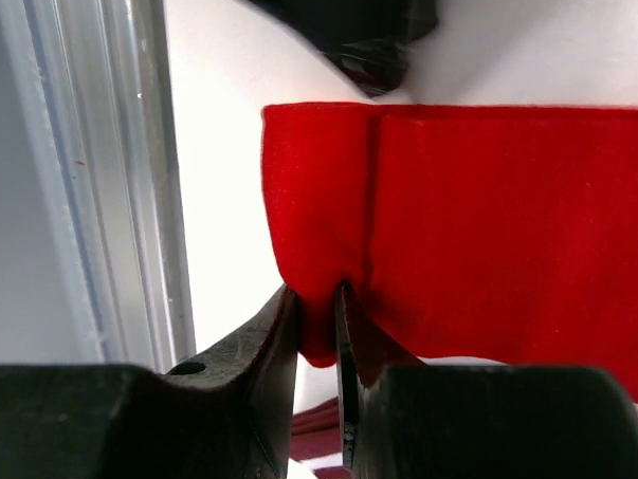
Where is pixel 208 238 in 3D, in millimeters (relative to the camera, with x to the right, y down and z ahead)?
(-50, 0, 193)

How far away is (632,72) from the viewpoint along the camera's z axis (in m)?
0.097

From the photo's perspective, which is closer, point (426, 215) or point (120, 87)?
point (426, 215)

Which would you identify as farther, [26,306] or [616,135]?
[26,306]

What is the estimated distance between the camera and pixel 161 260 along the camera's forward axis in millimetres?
214

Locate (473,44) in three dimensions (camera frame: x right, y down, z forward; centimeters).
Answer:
(4.2, -5.3, 11.2)

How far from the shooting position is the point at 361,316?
0.108 metres

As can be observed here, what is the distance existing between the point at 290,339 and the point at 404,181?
57 millimetres

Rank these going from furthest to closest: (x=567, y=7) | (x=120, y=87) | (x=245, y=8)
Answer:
(x=120, y=87), (x=245, y=8), (x=567, y=7)

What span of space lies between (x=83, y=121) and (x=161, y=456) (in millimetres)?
210

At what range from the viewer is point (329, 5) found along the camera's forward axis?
0.291 feet

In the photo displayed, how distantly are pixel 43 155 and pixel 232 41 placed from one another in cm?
14.8

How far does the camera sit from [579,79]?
0.336 ft

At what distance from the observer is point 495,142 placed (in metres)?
0.112

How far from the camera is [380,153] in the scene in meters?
0.123

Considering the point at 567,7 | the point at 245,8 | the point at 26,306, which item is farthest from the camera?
the point at 26,306

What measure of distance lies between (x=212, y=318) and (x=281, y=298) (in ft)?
0.336

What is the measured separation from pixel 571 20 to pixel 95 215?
0.228 metres

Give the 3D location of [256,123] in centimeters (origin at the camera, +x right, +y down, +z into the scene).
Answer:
(-2.3, -4.4, 15.7)

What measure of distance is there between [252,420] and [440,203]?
0.085m

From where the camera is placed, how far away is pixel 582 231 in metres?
0.110

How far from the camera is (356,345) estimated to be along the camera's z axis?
0.289 feet
